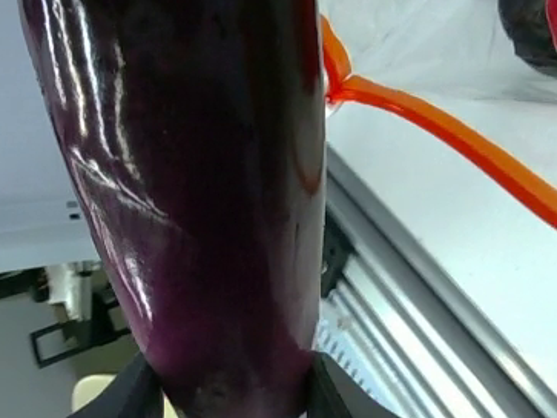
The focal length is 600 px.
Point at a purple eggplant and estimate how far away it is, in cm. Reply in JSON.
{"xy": [192, 177], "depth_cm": 8.7}
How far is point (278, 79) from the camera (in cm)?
8.1
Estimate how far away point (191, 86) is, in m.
0.078
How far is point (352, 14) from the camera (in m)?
0.461
